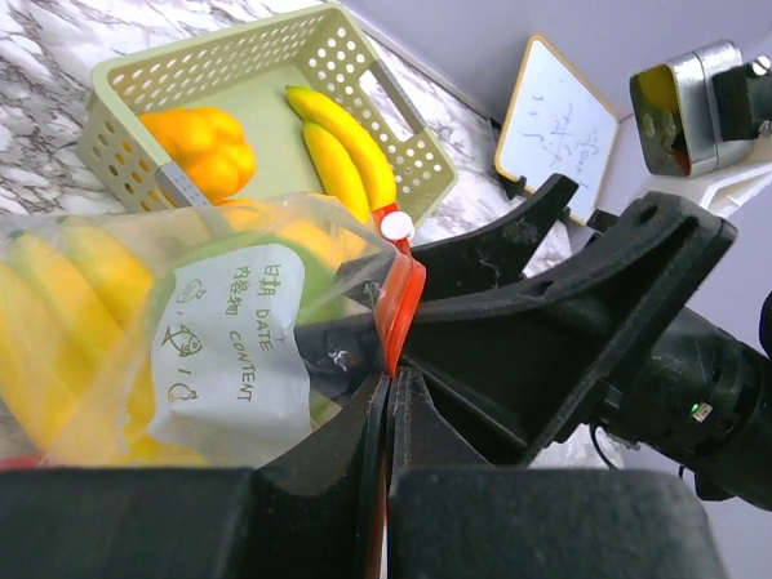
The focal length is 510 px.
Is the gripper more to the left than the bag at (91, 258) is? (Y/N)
N.
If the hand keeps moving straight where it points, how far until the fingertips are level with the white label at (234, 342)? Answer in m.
About 0.006 metres.
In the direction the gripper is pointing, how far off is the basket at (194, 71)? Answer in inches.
About 11.7 inches.
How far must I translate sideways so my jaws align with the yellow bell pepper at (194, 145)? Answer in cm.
Left by 13.0 centimetres.
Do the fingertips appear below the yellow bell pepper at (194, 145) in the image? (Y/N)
Y.
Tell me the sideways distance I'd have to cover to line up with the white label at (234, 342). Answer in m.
Left by 0.046 metres.
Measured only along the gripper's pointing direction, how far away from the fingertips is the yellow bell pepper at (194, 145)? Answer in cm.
About 20.2 centimetres.
